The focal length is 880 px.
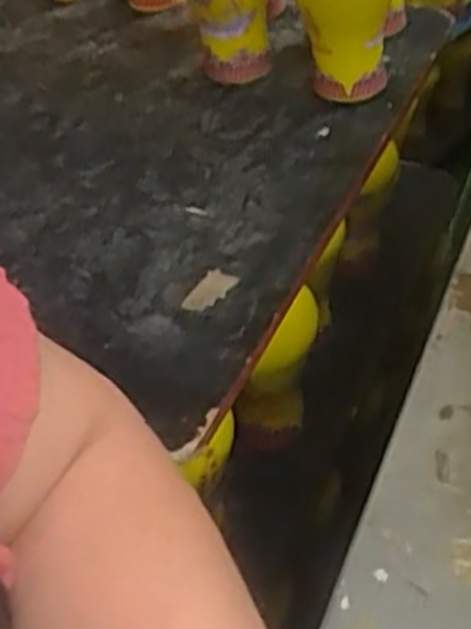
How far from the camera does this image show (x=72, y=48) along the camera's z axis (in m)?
0.94

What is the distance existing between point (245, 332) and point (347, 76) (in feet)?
0.96

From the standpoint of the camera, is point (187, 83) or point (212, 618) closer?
point (212, 618)

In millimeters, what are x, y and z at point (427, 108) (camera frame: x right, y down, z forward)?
(338, -361, 1504)

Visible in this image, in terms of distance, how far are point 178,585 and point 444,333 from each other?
0.829ft

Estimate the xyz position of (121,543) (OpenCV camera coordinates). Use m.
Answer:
(-0.039, 0.079, 0.318)

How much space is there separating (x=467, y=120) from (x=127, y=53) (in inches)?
30.59

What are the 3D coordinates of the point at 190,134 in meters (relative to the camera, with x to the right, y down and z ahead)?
(-0.042, -0.165, 0.801)

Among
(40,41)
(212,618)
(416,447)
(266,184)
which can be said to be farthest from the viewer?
(40,41)

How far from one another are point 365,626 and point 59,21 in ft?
2.61

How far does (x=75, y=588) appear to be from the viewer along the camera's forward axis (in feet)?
1.02

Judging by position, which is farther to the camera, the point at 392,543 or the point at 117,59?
the point at 117,59

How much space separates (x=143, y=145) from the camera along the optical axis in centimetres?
80.5

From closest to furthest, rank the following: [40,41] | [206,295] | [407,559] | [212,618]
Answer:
[212,618]
[407,559]
[206,295]
[40,41]

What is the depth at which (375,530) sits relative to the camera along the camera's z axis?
1.386 feet

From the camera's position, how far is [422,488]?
17.21 inches

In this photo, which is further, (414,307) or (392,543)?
(414,307)

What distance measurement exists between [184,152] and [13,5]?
0.38 m

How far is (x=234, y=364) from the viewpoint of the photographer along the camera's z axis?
0.60 metres

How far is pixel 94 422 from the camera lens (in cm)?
35.5

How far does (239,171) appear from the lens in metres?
0.76

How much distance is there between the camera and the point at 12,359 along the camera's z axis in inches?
12.27

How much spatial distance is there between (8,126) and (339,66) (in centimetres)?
32.4
